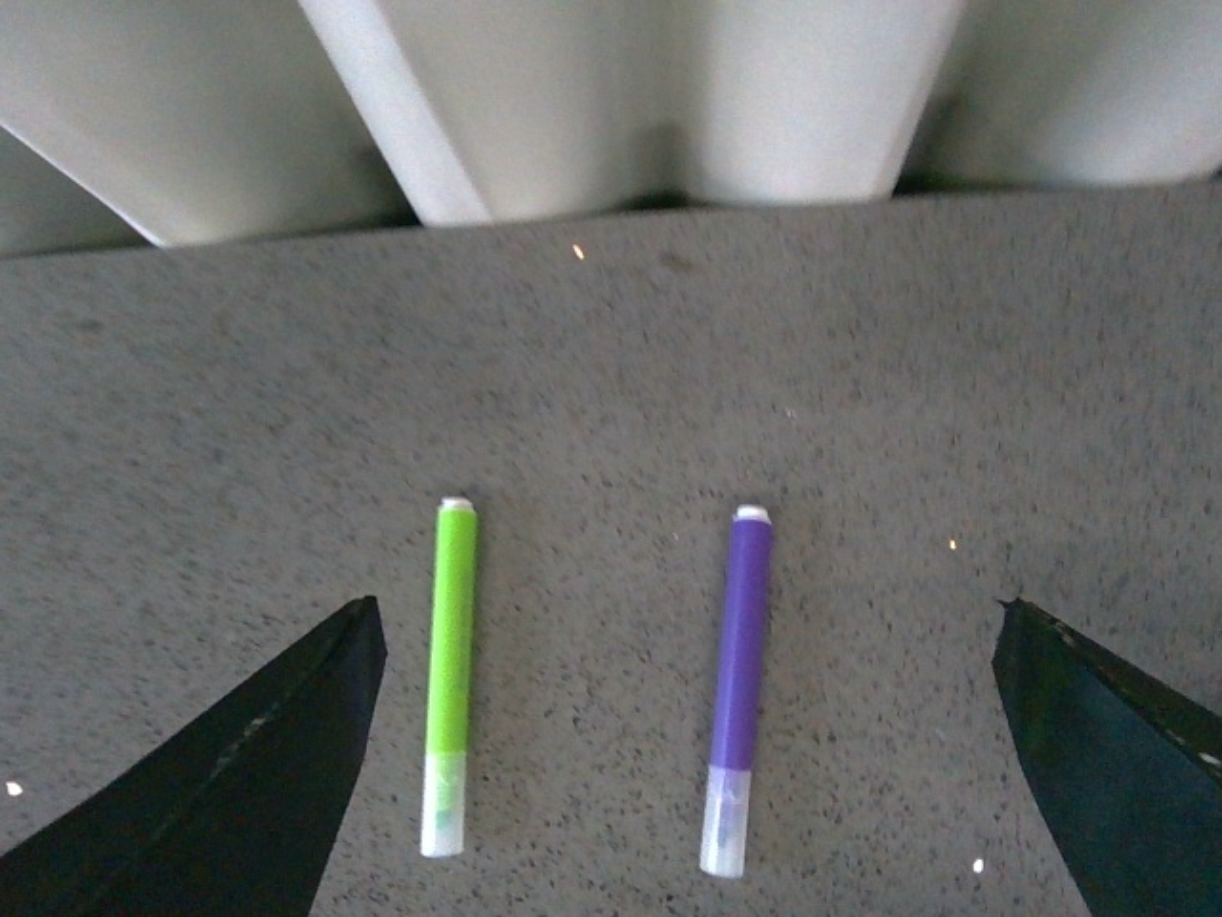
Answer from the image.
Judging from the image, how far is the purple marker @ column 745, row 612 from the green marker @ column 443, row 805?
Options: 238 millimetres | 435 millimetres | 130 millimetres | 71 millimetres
130 millimetres
